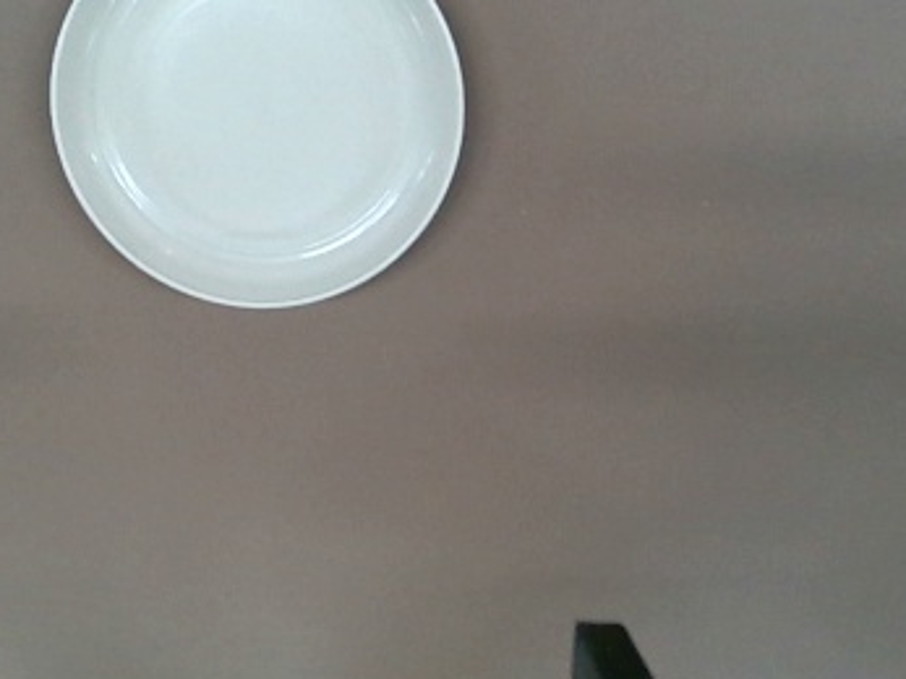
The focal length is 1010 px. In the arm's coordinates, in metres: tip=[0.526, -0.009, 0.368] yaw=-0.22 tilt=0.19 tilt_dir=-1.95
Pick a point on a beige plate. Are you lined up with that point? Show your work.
Beige plate: pixel (259, 97)
Where the gripper would land: (345, 174)
Error right in the image ≈ -0.042 m
Error up in the image ≈ 0.039 m
Image right, in the arm's axes = (cos(yaw), sin(yaw)) = (cos(-0.22), sin(-0.22)) = (0.976, -0.218)
Image up, in the arm's axes = (-sin(yaw), cos(yaw)) = (0.218, 0.976)
Move = error right × image right + error up × image up = -0.042 × (0.976, -0.218) + 0.039 × (0.218, 0.976) = (-0.032, 0.047) m
New position = tip + move = (0.526, -0.009) + (-0.032, 0.047) = (0.494, 0.038) m
Distance to move = √((-0.032)² + 0.047²) = 0.057 m
Lined up (within 0.02 m)? 0.057 ≥ 0.02, so no
